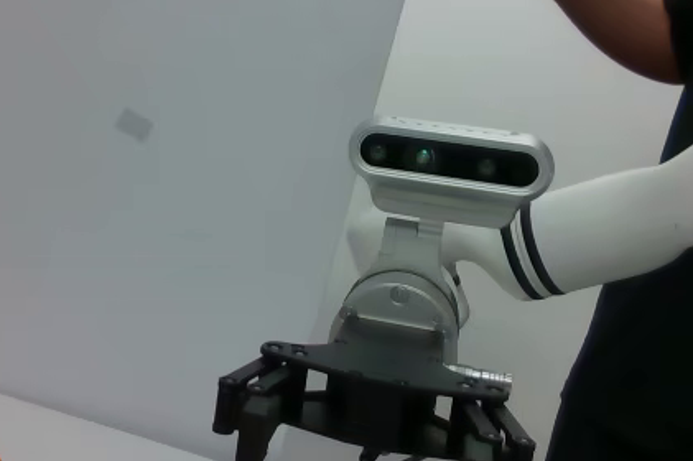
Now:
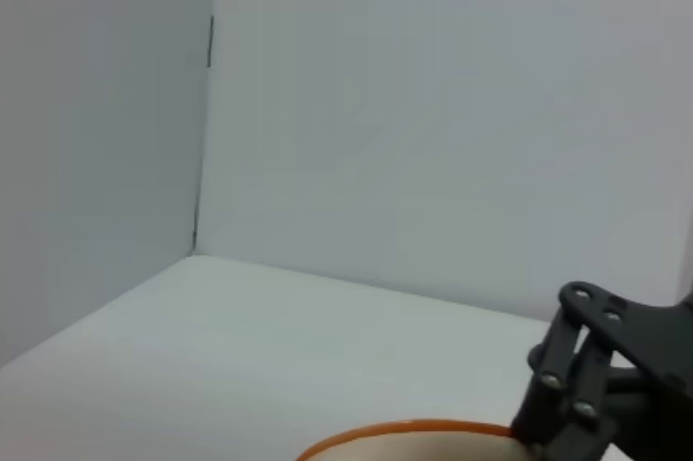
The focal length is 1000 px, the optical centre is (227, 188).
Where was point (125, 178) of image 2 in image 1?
out of view
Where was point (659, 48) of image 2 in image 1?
[292, 217]
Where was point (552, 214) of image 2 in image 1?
[190, 350]
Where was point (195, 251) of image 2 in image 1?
out of view
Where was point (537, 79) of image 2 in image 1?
[193, 228]
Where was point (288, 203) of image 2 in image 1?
out of view
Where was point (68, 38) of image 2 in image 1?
out of view
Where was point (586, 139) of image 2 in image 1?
[226, 286]
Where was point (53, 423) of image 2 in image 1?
out of view
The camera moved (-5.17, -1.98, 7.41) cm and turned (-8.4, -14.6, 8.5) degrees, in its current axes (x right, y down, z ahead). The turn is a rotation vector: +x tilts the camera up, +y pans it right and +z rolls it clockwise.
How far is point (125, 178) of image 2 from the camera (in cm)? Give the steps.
Same point in image 1: out of view, so can't triangulate
Depth ≈ 75.0 cm
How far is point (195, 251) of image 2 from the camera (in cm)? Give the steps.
Same point in image 1: out of view, so can't triangulate
Depth ≈ 90.4 cm
